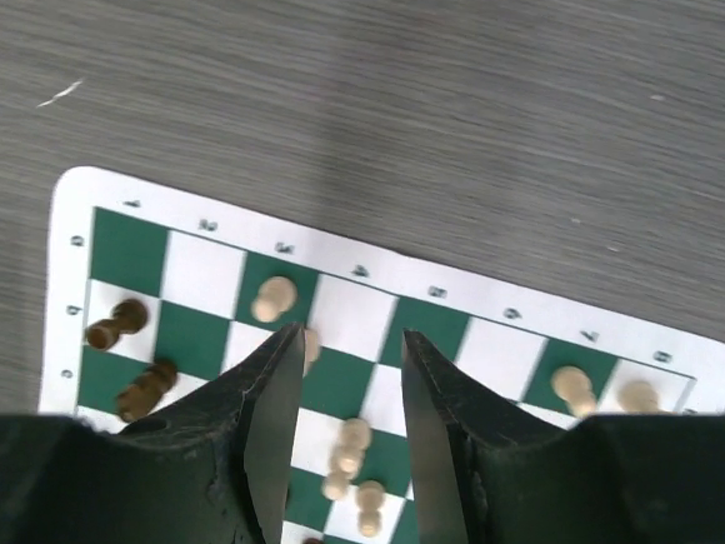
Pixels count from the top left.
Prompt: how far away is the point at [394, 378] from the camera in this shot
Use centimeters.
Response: 24.2cm.

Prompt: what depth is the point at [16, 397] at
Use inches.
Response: 10.3in.

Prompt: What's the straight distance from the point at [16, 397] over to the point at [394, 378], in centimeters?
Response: 20.6cm.

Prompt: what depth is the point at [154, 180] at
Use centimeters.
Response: 22.4cm.

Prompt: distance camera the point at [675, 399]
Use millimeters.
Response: 235mm.

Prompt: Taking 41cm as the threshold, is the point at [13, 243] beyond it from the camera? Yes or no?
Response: No.

